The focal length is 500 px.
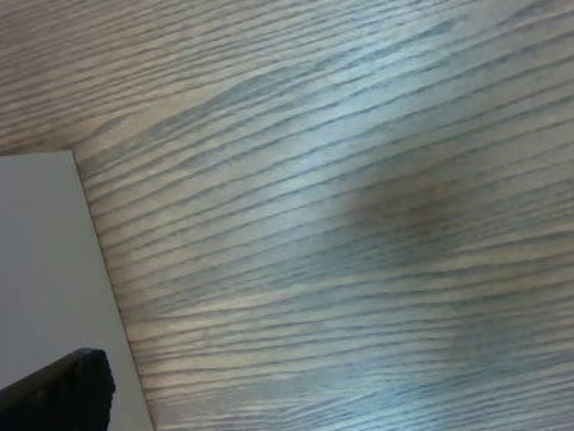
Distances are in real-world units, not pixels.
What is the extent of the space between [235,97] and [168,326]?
0.144 metres

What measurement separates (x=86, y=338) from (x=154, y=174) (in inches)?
3.80

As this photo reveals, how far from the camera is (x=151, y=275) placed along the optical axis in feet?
1.009

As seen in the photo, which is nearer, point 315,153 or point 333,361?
point 315,153

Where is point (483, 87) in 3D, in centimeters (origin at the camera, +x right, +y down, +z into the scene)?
(10.2, -6.7, 24.7)

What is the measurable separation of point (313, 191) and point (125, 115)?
0.382ft

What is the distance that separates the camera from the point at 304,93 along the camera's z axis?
268 millimetres

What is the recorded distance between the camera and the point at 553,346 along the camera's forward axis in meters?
0.264

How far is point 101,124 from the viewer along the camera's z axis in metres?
0.296

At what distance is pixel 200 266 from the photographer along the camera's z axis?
0.984 ft

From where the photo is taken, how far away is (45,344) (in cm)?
25.3

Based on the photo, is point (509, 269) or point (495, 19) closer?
point (495, 19)

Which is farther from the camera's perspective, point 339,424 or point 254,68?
point 339,424

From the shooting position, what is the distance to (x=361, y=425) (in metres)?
0.298

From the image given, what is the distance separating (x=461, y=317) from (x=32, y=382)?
0.236 metres

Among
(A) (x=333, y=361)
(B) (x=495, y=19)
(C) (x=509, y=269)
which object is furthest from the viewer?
(A) (x=333, y=361)

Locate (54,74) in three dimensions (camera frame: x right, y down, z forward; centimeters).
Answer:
(-13.3, -8.2, 29.7)

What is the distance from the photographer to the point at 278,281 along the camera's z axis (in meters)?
0.291

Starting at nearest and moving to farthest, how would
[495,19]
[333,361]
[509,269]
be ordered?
[495,19], [509,269], [333,361]

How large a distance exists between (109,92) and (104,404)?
22.8 cm

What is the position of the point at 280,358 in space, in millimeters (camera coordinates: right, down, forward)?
(-3, 85, 300)

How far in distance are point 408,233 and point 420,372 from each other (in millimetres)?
83

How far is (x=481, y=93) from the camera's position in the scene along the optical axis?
248 millimetres
